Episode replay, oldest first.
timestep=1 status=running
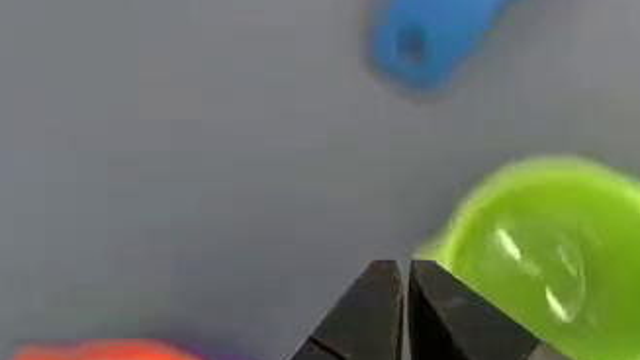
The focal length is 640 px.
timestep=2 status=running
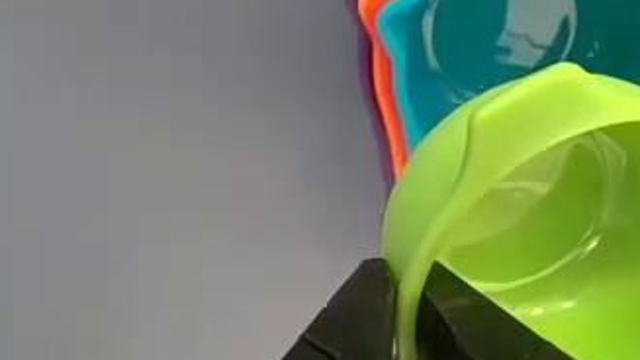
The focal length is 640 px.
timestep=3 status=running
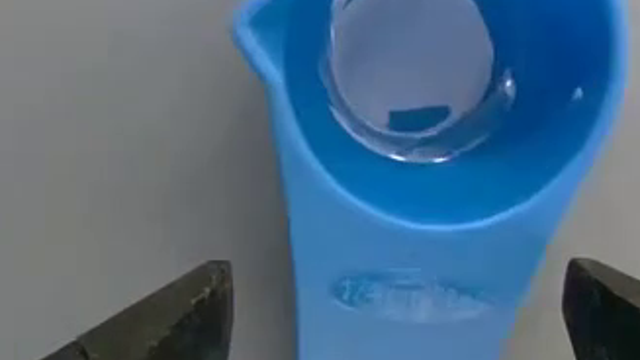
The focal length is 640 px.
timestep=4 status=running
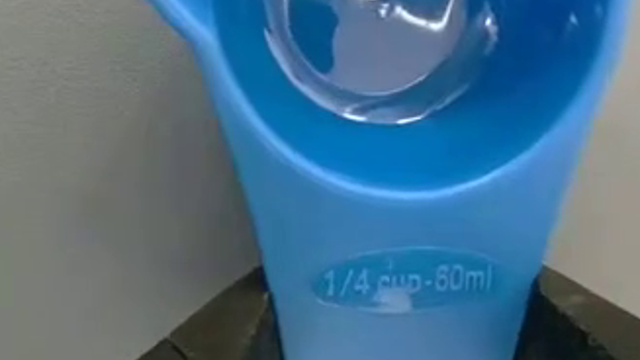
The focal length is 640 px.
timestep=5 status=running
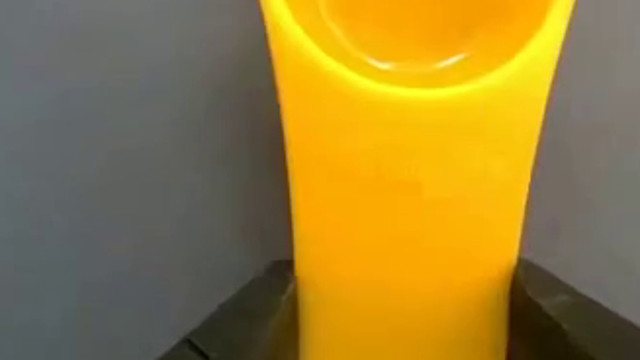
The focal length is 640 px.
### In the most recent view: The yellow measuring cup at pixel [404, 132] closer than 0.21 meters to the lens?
yes

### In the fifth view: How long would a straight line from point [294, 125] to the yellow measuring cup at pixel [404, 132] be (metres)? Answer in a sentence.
Taking depth into account, point [294, 125] and the yellow measuring cup at pixel [404, 132] are 0.016 meters apart.

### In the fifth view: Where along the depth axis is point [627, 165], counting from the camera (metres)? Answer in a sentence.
From the look of it, point [627, 165] is 0.120 meters from the camera.

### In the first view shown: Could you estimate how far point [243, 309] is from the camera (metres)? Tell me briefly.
The camera is separated from point [243, 309] by 0.213 meters.

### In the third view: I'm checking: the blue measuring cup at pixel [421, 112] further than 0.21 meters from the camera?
no

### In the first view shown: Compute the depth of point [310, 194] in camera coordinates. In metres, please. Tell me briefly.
The depth of point [310, 194] is 0.216 meters.

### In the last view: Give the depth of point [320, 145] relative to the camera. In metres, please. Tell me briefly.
Point [320, 145] appears at a camera distance of 0.093 meters.

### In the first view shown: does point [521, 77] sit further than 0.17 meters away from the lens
yes

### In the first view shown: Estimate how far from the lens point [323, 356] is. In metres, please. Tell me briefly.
The camera sees point [323, 356] at a depth of 0.071 meters.

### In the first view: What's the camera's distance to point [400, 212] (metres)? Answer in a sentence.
From where the picture was taken, point [400, 212] is about 0.211 meters away.

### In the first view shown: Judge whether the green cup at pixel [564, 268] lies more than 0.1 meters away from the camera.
yes

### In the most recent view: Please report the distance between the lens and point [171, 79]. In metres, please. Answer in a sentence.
Seen from the camera, point [171, 79] lies at a depth of 0.125 meters.

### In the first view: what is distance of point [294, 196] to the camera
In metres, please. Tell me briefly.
The camera sees point [294, 196] at a depth of 0.216 meters.

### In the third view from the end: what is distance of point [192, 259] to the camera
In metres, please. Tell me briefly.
Point [192, 259] is at a depth of 0.135 meters.

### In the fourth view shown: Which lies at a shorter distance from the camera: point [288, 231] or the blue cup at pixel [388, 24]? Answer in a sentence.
Measured from the camera, the closer of point [288, 231] and the blue cup at pixel [388, 24] is point [288, 231].

